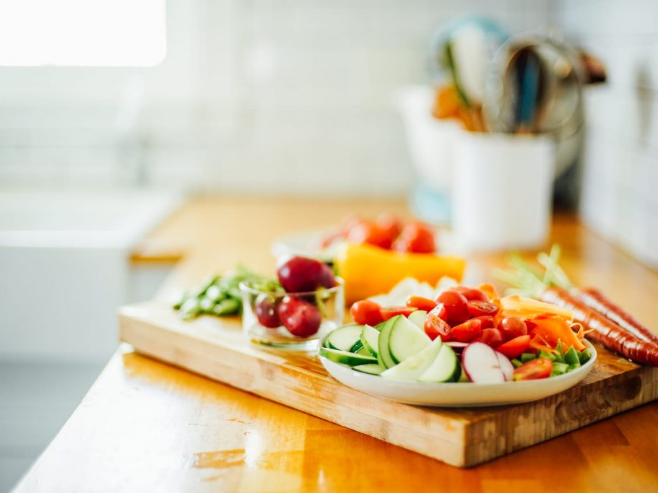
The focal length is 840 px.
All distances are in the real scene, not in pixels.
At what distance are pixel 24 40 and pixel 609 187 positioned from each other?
167 cm

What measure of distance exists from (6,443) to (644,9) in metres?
1.65

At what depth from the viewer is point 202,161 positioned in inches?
97.2

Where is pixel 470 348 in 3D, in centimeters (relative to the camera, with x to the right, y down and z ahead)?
(14, 10, 83)

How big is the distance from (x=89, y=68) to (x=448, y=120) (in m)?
1.09

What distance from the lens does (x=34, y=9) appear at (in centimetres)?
242

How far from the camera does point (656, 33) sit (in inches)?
62.6

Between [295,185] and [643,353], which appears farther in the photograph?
[295,185]

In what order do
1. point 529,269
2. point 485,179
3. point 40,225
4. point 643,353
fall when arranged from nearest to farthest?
1. point 643,353
2. point 529,269
3. point 485,179
4. point 40,225

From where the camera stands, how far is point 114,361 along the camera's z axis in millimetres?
1142

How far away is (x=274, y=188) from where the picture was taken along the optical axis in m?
2.49

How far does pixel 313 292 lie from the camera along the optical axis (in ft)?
3.39

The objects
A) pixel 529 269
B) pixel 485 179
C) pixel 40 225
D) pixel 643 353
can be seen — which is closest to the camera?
pixel 643 353

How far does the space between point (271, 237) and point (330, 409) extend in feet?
3.38

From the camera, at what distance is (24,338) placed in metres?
1.85

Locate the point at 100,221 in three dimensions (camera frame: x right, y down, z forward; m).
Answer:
(-0.60, -0.06, 2.21)

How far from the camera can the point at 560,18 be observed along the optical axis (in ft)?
7.74

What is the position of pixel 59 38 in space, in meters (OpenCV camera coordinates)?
(-0.78, -0.60, 2.43)

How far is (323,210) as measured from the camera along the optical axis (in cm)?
228

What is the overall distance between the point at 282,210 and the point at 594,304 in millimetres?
1272

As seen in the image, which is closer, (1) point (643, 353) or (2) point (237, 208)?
(1) point (643, 353)

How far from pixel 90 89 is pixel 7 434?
1.03 m

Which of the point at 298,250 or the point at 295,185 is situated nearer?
the point at 298,250
